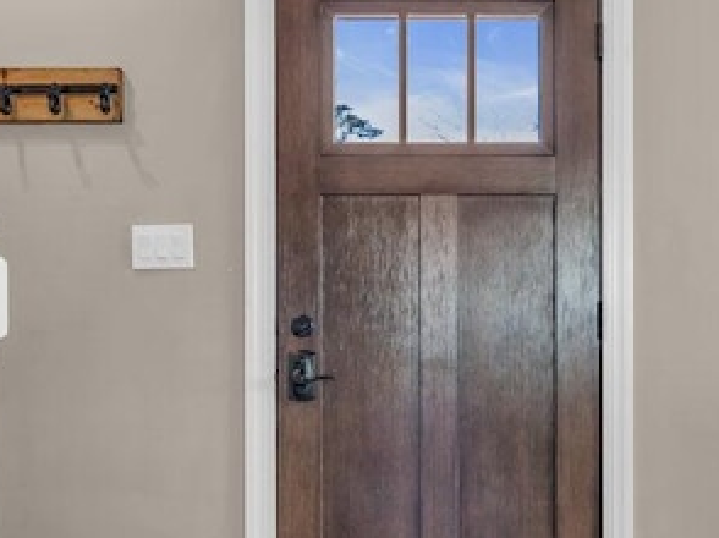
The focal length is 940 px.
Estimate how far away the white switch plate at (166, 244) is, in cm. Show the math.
Endpoints: (130, 246), (195, 246)
Actual size ~ 17.6 cm
Size in pixels = 195 - 130 = 65 px
Distance from the camera = focal length * actual size / size in pixels = 940 * 17.6 / 65 = 254.5 cm
